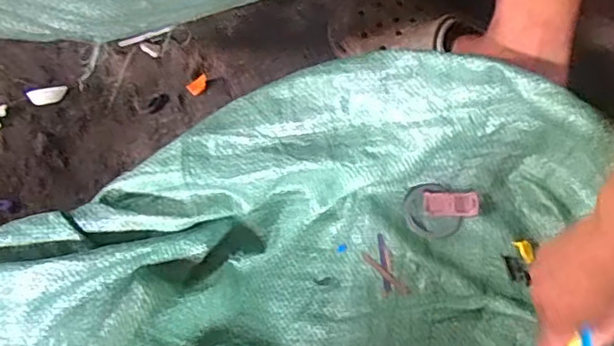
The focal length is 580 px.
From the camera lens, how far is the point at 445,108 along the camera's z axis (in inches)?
21.76

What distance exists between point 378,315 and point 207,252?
177 mm

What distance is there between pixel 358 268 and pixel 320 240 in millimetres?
48

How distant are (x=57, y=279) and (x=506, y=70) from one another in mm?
423

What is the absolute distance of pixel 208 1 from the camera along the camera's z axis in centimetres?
53.5

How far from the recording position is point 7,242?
502 mm

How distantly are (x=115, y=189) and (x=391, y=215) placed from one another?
0.892 ft

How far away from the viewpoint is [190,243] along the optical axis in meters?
0.546

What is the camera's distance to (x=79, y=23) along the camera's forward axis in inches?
20.84

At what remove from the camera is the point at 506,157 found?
0.591 m

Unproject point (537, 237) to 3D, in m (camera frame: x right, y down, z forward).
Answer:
(0.232, 0.065, 0.587)

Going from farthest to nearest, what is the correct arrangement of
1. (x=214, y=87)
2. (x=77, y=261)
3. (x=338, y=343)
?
(x=214, y=87) > (x=338, y=343) > (x=77, y=261)

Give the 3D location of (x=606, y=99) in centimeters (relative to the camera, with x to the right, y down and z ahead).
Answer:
(33.6, -8.3, 65.5)

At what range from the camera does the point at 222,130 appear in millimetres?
549

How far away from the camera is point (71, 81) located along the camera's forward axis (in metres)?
0.692

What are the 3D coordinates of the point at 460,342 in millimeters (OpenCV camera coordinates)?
(146, 162, 557)

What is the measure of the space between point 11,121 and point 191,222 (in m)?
0.299

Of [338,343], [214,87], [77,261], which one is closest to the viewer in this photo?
[77,261]

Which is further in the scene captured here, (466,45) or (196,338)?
(466,45)

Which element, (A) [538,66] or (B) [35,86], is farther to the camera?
(B) [35,86]

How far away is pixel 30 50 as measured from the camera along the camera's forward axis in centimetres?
70.5

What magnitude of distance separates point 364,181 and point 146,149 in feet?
0.837

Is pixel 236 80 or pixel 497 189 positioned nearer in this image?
pixel 497 189
